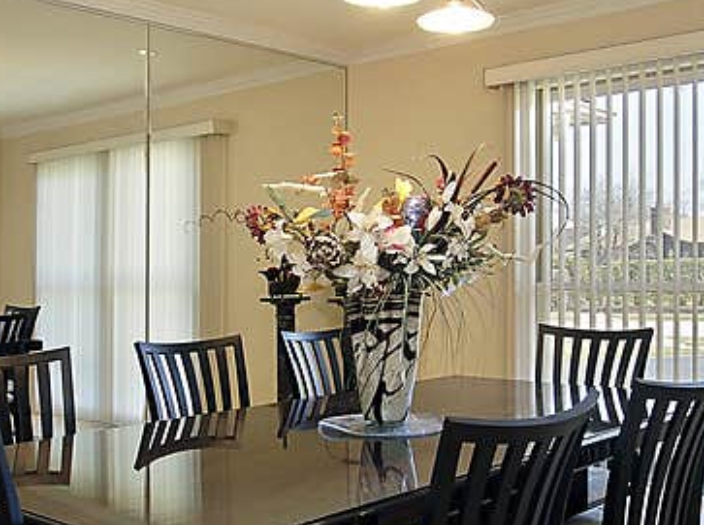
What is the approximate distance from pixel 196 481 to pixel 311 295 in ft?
12.1

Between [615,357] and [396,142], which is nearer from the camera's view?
[615,357]

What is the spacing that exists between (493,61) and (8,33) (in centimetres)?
242

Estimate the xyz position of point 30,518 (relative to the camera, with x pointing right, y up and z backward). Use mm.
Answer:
(-596, -473, -1809)

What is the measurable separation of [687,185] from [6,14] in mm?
3101

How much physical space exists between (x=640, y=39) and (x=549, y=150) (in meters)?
0.68

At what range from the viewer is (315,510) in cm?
184

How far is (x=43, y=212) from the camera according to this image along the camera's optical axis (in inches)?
182

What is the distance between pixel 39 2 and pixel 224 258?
5.30 feet

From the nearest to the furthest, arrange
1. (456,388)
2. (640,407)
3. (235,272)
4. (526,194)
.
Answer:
(640,407) < (526,194) < (456,388) < (235,272)

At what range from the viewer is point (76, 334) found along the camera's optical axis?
185 inches

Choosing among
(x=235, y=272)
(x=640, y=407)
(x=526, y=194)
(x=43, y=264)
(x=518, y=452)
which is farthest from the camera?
(x=235, y=272)

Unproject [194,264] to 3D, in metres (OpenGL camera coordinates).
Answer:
(-0.83, -0.02, -5.32)

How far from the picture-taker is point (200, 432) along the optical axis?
2791mm

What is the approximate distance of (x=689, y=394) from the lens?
2.06 metres

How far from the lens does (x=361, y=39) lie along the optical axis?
5831mm

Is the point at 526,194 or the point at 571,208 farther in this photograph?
the point at 571,208

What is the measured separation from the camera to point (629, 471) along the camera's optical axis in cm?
207

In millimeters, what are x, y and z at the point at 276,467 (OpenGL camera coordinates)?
(-174, -471, -2259)

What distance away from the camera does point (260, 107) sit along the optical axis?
565 centimetres

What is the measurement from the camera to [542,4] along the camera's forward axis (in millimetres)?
5103

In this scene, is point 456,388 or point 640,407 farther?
point 456,388

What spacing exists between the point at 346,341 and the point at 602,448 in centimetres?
126
